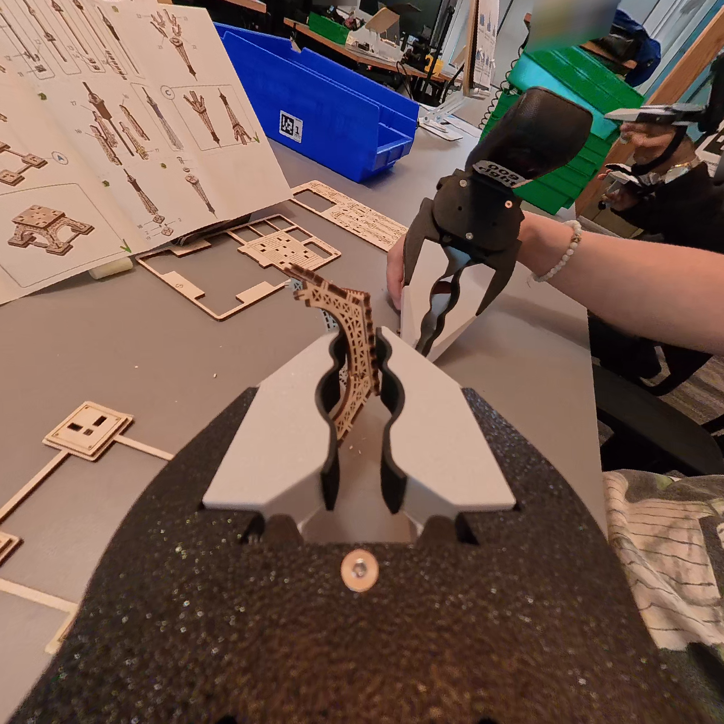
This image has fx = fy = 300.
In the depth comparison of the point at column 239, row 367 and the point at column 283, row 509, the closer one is the point at column 283, row 509.
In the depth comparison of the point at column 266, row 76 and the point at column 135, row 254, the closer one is the point at column 135, row 254.
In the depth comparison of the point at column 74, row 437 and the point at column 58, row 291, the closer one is the point at column 74, row 437.
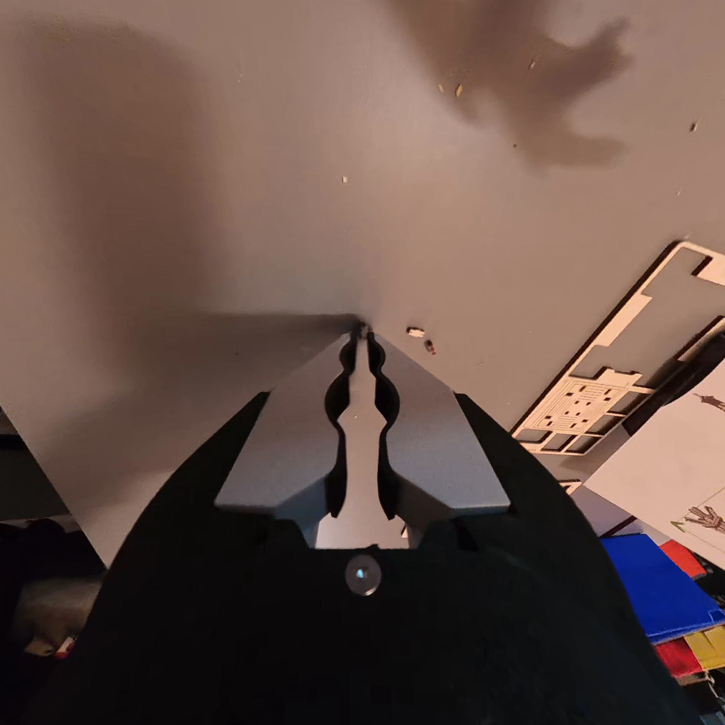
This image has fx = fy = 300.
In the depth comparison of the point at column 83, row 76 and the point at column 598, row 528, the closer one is the point at column 83, row 76.
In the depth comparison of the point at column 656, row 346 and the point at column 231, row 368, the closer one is the point at column 231, row 368.
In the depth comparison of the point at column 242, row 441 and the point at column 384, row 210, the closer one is the point at column 242, row 441.
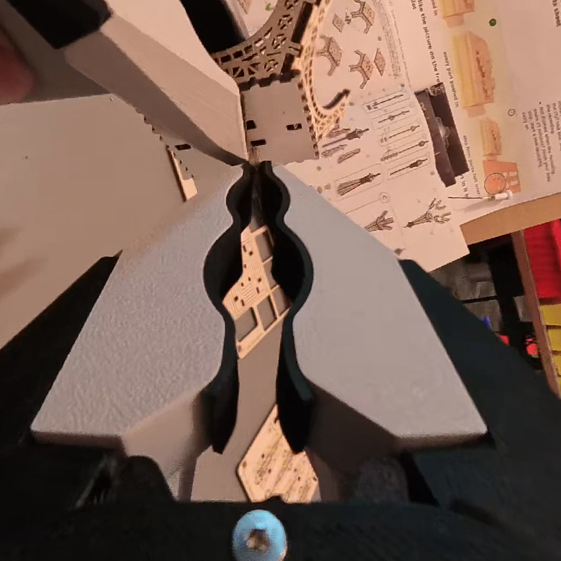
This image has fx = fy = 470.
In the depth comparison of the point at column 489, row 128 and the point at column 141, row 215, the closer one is the point at column 141, row 215.
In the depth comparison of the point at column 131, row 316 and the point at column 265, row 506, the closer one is the point at column 265, row 506.
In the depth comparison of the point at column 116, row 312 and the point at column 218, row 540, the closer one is the point at column 218, row 540.
